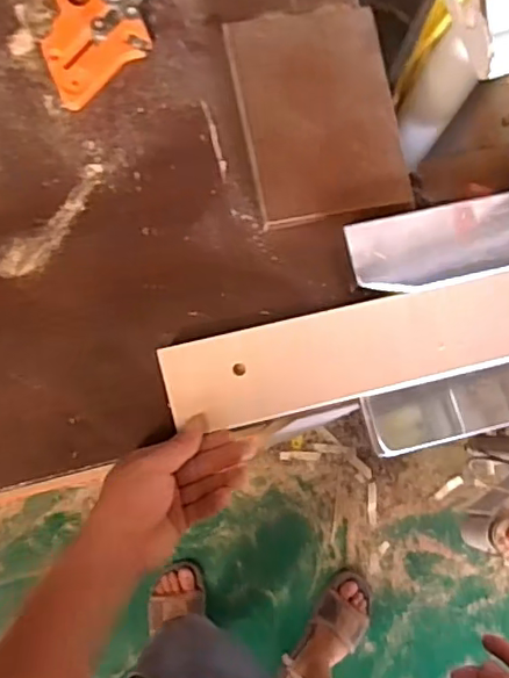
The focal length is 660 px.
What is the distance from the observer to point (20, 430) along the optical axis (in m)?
0.572

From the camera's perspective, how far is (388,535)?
1408 mm

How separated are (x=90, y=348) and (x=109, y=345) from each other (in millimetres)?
17

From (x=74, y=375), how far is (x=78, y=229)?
131 millimetres

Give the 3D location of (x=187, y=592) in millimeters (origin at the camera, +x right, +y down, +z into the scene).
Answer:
(-138, 530, 1307)

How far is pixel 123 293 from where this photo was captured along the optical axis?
0.605 metres

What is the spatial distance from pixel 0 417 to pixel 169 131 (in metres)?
0.299

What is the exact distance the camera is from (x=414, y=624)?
53.85 inches

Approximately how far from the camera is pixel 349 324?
0.585m

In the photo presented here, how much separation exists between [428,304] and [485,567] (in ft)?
3.416

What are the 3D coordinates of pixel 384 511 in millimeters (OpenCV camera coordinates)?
(287, 388, 1418)

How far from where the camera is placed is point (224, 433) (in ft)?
1.819

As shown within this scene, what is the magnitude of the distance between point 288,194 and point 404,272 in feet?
0.418

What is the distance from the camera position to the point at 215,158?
64.3cm

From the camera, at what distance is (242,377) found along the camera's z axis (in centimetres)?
56.9

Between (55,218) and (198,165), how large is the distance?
138 millimetres

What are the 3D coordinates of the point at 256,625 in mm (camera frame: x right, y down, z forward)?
(4, 617, 1339)

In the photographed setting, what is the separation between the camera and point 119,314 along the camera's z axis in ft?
1.973
